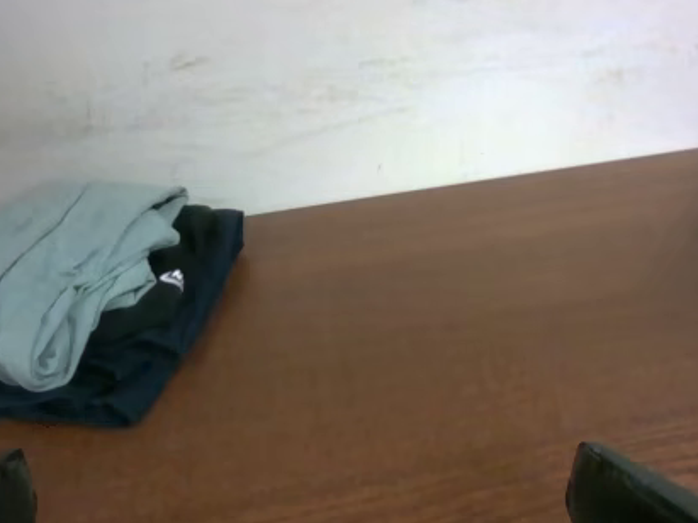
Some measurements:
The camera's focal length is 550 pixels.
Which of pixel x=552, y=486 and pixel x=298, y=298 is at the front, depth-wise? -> Pixel x=552, y=486.
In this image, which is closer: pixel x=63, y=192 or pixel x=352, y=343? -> Pixel x=352, y=343.
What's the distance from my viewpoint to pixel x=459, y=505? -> 0.278 metres.
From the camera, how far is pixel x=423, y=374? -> 0.367 metres.
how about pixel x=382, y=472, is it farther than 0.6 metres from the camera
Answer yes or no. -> No.
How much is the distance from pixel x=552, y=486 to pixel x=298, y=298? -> 0.243 metres.
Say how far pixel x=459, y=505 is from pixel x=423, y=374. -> 0.101 metres.
